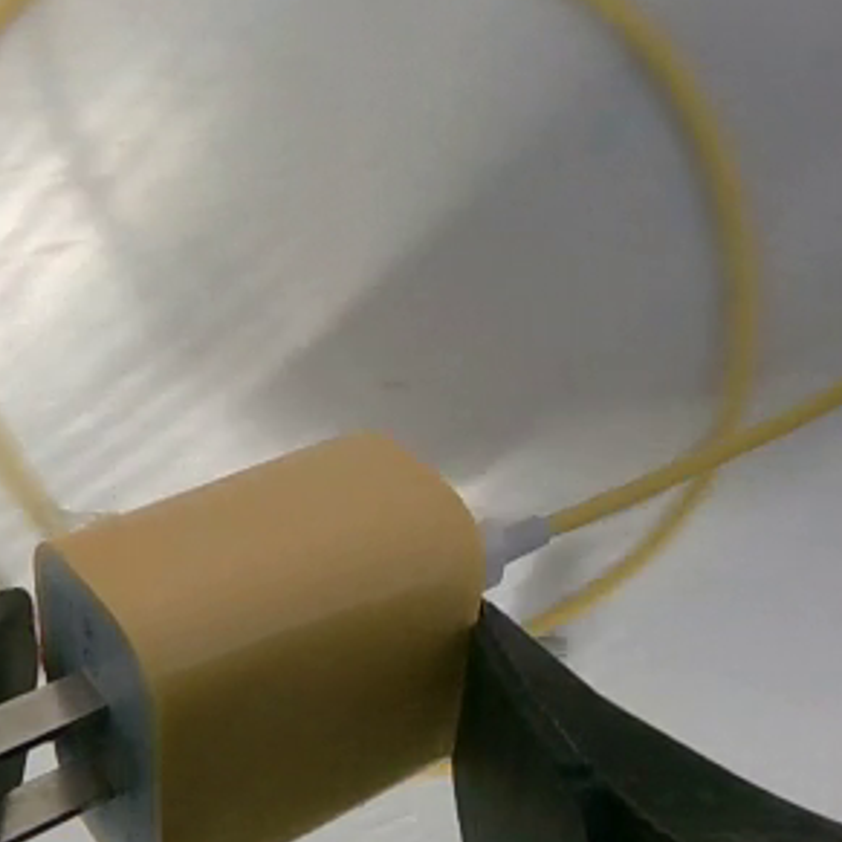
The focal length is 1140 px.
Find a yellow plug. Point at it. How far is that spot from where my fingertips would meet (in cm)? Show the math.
Where the fingertips would meet: pixel (237, 621), depth ≈ 14.9 cm
Yellow plug: pixel (285, 661), depth ≈ 11.2 cm
Forward = object depth - fingertip depth = 11.2 - 14.9 = -3.7 cm
Right of the fingertips ≈ 0.6 cm
Down from the fingertips ≈ -0.1 cm
Total distance = √(forward² + right² + down²) = √((-3.7)² + 0.6² + (-0.1)²) = 3.7 cm
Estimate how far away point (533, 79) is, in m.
0.15
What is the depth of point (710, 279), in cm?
15.9
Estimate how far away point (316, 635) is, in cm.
11.4
